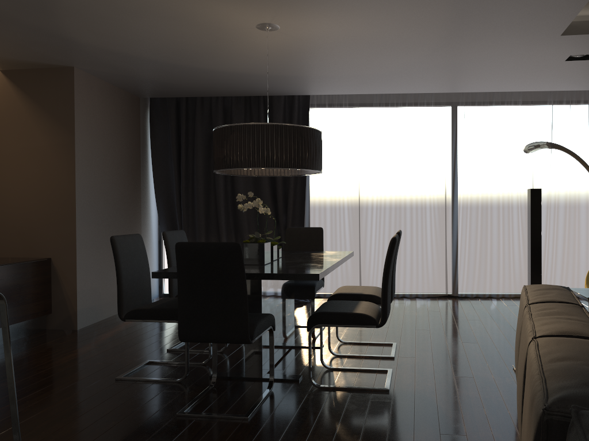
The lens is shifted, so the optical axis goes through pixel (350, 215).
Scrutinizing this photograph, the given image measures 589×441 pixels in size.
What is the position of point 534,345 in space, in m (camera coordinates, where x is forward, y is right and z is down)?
(1.77, 0.64, 0.45)

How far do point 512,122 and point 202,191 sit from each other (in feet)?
13.1

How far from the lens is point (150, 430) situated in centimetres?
260

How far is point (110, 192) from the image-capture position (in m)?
5.43

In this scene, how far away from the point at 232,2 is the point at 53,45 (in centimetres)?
188

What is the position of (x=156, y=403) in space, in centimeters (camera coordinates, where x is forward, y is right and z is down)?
(296, -113, 111)

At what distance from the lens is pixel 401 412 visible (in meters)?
2.83

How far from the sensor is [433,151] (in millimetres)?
6401

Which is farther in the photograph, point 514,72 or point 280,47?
point 514,72

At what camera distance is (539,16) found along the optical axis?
3602 mm

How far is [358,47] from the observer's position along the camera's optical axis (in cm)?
427

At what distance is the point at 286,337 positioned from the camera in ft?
13.1

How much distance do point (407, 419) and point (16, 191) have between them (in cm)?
434

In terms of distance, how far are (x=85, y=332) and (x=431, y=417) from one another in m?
3.52

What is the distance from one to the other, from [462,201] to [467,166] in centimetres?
46

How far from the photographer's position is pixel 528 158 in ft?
20.9

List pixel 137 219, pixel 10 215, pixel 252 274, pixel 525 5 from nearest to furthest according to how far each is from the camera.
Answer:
pixel 252 274, pixel 525 5, pixel 10 215, pixel 137 219

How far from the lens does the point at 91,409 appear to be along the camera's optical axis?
2892 mm

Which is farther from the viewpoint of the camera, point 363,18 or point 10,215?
point 10,215

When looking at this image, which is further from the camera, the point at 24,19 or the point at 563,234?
the point at 563,234

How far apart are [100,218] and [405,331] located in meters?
3.30

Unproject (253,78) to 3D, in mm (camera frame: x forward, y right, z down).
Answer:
(5262, -1005, -1422)

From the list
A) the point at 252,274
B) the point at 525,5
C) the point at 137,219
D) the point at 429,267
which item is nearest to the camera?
the point at 252,274
